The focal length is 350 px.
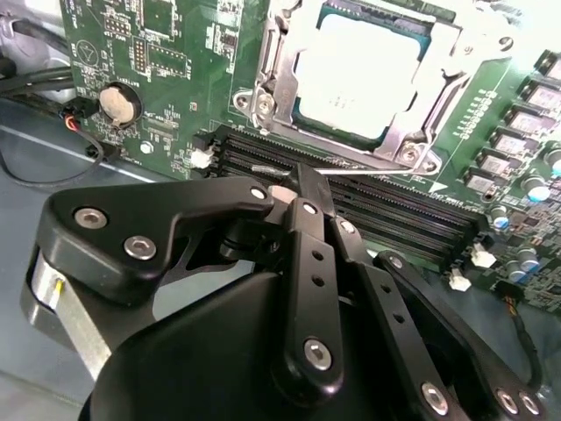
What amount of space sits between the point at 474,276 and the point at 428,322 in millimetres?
92

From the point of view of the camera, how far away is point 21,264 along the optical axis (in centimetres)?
15.4

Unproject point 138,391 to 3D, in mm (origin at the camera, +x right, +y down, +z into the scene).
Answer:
(-21, 28, 52)

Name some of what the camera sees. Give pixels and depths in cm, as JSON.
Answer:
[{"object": "cpu", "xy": [359, 70], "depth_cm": 14.0}, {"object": "thin metal rod", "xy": [369, 172], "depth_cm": 17.4}]

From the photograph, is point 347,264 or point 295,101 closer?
point 347,264

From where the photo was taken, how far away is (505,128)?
145mm

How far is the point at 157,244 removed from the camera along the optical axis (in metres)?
0.077

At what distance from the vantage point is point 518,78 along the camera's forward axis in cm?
13.3

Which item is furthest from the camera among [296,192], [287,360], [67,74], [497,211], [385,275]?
[67,74]

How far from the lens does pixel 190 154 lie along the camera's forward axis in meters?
0.199

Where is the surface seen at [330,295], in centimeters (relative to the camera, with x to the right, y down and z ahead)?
(1.2, 2.1, 8.3)

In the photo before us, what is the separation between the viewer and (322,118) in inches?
6.14

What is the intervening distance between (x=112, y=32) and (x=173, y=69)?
34mm

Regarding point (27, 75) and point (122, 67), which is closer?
point (122, 67)

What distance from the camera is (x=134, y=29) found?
163 mm

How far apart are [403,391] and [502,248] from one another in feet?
0.411

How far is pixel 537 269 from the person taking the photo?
7.21 inches

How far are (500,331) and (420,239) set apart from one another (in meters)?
0.064
